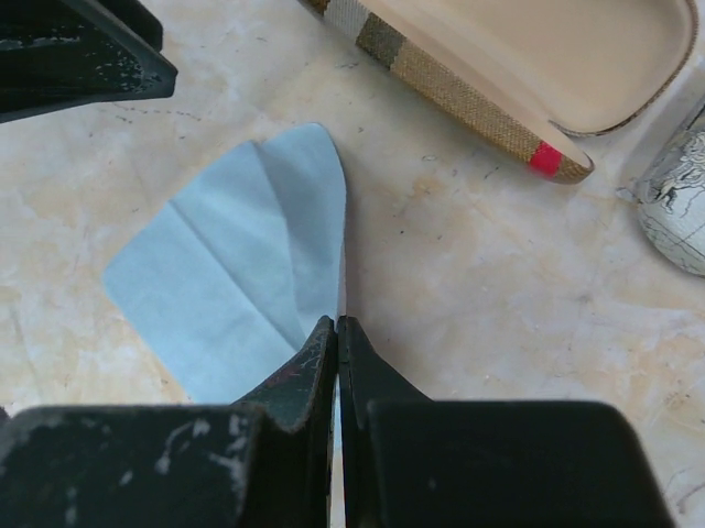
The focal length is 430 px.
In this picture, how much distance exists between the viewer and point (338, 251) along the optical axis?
0.630 feet

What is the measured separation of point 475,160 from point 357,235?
63mm

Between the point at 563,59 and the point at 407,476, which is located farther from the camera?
the point at 563,59

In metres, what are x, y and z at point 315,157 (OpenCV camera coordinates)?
(-0.017, -0.051, 0.201)

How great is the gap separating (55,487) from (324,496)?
3.9 cm

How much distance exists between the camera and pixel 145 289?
199mm

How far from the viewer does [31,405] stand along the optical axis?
7.76 inches

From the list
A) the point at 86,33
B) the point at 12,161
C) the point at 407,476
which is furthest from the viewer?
the point at 12,161

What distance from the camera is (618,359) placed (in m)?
0.176

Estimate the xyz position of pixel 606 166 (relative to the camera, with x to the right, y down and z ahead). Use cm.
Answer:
(11.2, -4.5, 18.9)

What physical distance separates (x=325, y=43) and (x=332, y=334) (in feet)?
0.509

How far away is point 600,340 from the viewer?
0.584ft

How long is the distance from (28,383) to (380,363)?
0.618 feet

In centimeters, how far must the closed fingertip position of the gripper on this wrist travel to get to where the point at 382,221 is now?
6.3

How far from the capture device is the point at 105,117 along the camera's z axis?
21.6cm

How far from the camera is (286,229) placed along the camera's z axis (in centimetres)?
19.8

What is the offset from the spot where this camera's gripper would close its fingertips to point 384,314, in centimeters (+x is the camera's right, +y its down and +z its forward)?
(1.8, 0.0, 3.9)

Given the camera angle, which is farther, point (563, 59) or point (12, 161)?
point (12, 161)

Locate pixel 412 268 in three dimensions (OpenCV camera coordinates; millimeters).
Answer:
(26, 1, 190)

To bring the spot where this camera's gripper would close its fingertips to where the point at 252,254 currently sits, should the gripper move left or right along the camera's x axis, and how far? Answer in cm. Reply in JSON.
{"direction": "left", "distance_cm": 4.2}

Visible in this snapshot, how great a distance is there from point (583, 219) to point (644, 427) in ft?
0.289

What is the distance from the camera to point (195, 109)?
0.695ft

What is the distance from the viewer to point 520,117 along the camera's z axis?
0.138 metres

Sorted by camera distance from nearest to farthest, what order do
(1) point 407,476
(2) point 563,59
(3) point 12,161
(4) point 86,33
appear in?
1. (1) point 407,476
2. (4) point 86,33
3. (2) point 563,59
4. (3) point 12,161

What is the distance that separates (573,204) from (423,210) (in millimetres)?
65

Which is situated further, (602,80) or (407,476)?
(602,80)

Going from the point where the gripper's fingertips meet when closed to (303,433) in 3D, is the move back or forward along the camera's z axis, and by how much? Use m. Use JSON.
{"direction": "back", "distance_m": 0.107}
